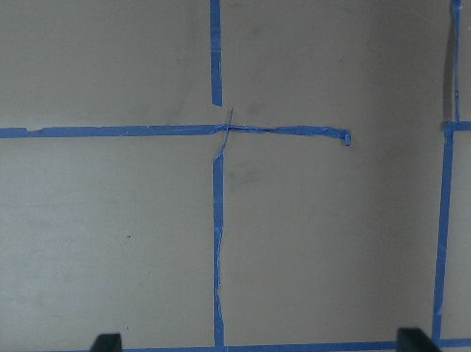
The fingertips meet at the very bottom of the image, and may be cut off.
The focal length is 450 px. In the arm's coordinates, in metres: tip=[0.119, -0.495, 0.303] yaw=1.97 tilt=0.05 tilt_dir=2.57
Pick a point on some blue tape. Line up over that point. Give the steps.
Blue tape: at (448, 149)
Spot straight below the gripper: (225, 213)
Error right in the picture ≈ 0.230 m
Error up in the picture ≈ 0.060 m
Picture right, in the arm's axes = (cos(yaw), sin(yaw)) = (cos(1.97), sin(1.97)) = (-0.389, 0.921)
Picture up, in the arm's axes = (-sin(yaw), cos(yaw)) = (-0.921, -0.389)
Move = error right × picture right + error up × picture up = 0.230 × (-0.389, 0.921) + 0.060 × (-0.921, -0.389) = (-0.145, 0.188) m
New position = tip + move = (0.119, -0.495) + (-0.145, 0.188) = (-0.026, -0.307) m
Length of the move = √((-0.145)² + 0.188²) = 0.237 m
Lined up before moving (within 0.02 m)? 0.237 ≥ 0.02, so no
